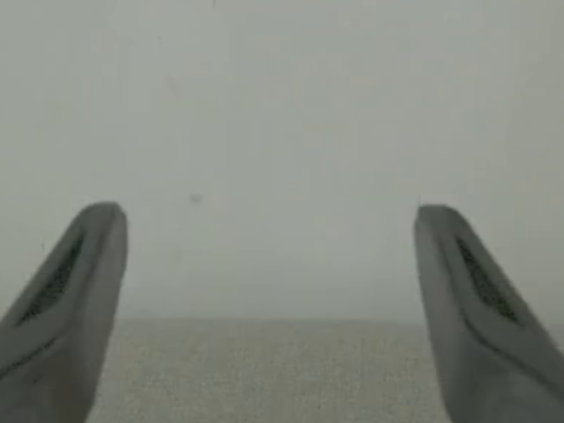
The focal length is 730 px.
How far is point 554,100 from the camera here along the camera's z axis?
1.596ft

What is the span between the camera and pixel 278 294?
0.576 m

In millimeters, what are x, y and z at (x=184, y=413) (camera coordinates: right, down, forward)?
(-47, 95, 355)

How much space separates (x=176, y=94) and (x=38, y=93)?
0.102 metres

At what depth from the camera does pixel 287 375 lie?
0.379 meters

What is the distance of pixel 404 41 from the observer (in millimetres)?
478

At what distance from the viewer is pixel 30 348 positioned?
0.078 meters

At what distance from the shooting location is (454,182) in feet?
1.707

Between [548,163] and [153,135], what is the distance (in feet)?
0.926

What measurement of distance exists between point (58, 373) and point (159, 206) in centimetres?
47.7

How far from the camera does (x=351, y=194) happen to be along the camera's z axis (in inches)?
20.95

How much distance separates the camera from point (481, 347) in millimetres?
80

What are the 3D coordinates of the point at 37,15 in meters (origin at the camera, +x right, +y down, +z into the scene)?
(-0.170, -0.136, 0.489)

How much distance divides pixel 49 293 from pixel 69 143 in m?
0.466

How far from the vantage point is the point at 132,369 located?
38.6cm

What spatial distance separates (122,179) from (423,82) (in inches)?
9.13

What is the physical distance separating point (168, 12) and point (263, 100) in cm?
9.0

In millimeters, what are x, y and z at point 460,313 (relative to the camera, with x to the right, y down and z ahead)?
(20, 11, 84)
